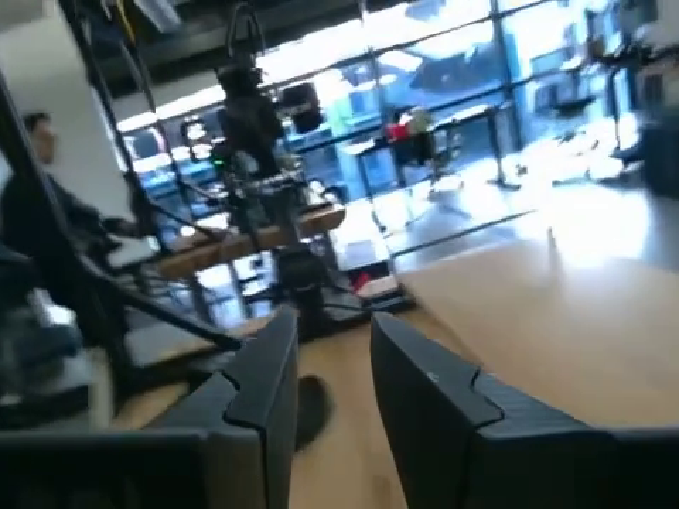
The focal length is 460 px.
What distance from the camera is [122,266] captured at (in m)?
1.82

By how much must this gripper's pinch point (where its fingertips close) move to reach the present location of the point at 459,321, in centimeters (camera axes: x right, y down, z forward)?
(10.7, 4.3, 32.3)

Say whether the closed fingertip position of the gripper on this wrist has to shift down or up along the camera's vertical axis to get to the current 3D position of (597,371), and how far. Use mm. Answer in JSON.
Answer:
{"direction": "down", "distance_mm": 60}

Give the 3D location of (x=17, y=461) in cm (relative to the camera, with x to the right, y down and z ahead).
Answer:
(-2.4, 1.6, 3.2)

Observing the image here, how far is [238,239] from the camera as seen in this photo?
1741 millimetres

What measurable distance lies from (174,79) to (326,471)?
12.722 ft

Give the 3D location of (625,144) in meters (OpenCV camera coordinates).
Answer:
(2.192, -0.844, 3.709)

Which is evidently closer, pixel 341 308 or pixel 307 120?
pixel 307 120

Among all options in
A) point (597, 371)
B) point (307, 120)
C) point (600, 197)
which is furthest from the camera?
point (600, 197)

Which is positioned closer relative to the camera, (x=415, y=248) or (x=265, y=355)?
(x=265, y=355)

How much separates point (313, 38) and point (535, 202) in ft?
7.55

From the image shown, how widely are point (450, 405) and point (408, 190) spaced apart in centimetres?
419.6

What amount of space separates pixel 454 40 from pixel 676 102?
175.2cm

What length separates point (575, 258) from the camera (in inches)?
19.62

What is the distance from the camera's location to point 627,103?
146.88 inches

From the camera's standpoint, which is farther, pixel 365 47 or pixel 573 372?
pixel 365 47

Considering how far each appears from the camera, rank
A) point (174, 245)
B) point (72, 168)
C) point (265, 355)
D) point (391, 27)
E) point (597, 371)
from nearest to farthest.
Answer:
point (265, 355) → point (597, 371) → point (174, 245) → point (72, 168) → point (391, 27)

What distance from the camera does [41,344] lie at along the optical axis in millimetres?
2131

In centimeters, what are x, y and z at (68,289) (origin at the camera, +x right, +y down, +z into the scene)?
(-44.1, 5.6, 71.5)

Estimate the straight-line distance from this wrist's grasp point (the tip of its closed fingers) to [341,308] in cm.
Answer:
72.2

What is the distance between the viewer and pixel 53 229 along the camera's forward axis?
68.6 centimetres

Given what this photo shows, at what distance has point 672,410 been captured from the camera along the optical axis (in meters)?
0.28

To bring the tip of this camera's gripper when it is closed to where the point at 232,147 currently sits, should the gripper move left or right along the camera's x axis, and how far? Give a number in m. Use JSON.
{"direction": "left", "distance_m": 0.136}

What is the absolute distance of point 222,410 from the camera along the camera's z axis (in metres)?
0.06

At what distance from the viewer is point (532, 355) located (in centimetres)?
35.4

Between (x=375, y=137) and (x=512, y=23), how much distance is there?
152.6cm

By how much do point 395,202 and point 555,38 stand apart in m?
1.99
